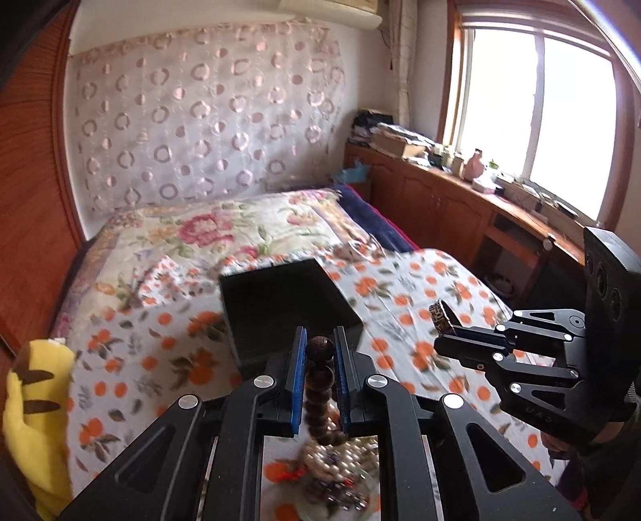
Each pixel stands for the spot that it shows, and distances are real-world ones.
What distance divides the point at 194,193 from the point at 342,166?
1.37 m

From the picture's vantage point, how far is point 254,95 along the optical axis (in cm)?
149.8

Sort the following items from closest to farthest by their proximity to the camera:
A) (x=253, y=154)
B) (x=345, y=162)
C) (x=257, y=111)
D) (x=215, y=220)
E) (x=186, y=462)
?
(x=186, y=462), (x=215, y=220), (x=257, y=111), (x=253, y=154), (x=345, y=162)

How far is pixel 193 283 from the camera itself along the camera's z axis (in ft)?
2.29

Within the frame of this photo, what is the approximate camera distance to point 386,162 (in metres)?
1.69

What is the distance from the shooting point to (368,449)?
172 millimetres

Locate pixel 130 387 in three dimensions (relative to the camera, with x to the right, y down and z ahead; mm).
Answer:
(-213, 129, 193)

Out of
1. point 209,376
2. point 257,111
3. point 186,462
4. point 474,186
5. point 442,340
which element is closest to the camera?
point 186,462

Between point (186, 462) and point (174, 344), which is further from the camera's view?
point (174, 344)

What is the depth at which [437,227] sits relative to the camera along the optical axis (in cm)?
142.8

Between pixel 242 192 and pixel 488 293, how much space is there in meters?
1.99

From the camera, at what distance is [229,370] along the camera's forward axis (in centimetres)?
23.8

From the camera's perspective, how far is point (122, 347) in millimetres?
230

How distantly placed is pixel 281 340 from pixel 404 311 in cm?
17.6

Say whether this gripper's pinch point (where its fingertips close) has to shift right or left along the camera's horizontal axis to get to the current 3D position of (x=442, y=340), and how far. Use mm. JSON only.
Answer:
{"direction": "right", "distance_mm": 86}

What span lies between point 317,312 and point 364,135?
208.2 cm

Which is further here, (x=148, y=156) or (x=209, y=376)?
(x=148, y=156)

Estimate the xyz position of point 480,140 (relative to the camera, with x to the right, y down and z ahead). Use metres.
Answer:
(1.232, -1.023, 1.399)

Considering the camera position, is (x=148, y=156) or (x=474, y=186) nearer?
(x=474, y=186)

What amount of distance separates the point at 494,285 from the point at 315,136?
1822 mm

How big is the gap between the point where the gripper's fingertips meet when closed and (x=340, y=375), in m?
0.05

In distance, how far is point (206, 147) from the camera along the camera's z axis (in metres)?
1.59

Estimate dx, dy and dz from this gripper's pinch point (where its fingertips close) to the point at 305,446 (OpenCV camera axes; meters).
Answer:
(-0.013, 0.120, 0.050)

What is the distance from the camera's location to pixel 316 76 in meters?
1.56

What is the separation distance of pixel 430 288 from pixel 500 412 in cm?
22.7

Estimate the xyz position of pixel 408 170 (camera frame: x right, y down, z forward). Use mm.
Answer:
(611, -711, 1536)

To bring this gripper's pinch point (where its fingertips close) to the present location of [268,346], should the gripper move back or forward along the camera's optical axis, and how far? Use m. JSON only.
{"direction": "forward", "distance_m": 0.129}
